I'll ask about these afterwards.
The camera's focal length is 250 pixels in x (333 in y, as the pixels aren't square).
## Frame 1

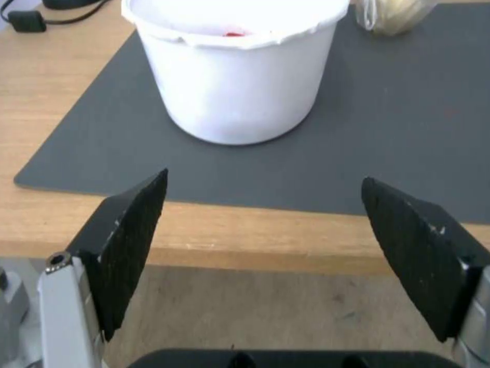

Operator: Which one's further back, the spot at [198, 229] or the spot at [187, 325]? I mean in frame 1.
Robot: the spot at [187, 325]
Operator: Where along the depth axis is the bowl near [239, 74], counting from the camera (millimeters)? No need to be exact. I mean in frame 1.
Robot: 207 millimetres
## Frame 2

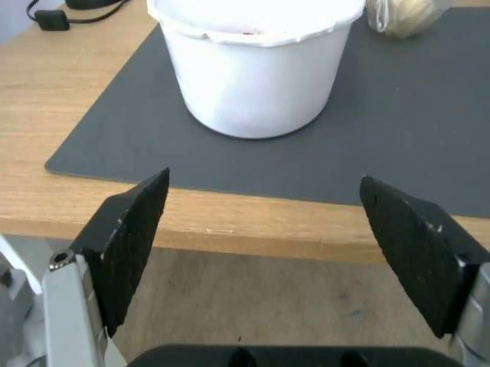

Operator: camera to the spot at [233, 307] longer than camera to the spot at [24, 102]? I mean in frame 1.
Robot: yes
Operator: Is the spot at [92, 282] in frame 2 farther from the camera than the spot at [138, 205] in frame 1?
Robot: no
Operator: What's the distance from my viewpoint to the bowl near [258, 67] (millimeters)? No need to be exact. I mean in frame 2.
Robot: 212 millimetres
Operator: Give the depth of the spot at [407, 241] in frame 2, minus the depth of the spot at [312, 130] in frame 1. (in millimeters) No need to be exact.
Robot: -194 millimetres
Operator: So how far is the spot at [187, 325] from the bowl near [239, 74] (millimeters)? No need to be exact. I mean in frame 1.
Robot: 875 millimetres
